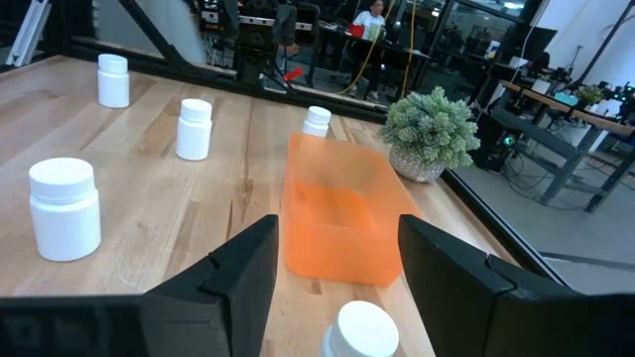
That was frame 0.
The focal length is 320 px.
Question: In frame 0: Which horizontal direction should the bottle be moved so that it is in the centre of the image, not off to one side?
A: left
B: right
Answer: B

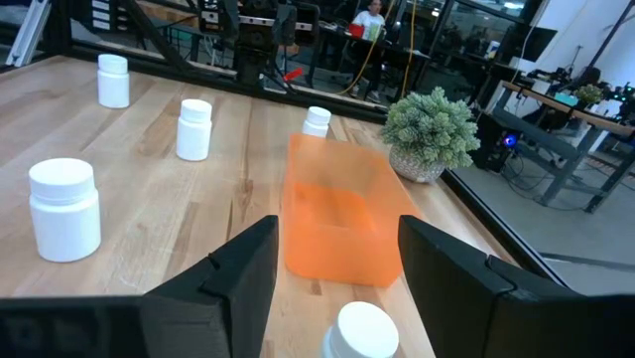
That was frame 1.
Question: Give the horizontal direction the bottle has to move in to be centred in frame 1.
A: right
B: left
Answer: A

